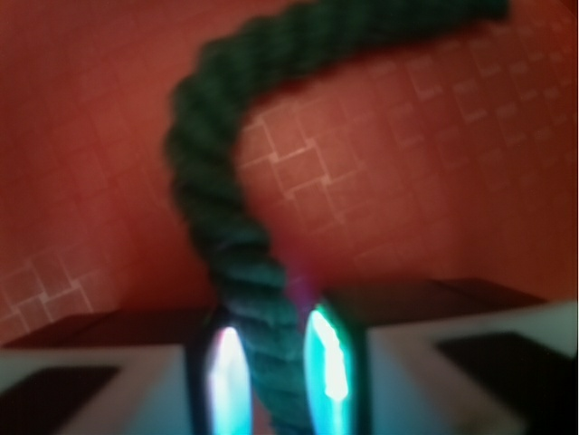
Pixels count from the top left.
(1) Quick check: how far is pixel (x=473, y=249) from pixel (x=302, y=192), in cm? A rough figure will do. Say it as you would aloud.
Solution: Four centimetres
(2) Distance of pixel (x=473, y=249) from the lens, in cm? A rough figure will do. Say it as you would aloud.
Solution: Six centimetres
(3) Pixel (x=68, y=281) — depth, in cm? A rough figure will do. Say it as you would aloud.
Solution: Five centimetres
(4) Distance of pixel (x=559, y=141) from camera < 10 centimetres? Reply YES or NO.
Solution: YES
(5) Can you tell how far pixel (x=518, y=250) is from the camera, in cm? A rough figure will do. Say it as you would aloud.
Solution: Six centimetres
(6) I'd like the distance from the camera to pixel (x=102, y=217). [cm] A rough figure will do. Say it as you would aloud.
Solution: Five centimetres
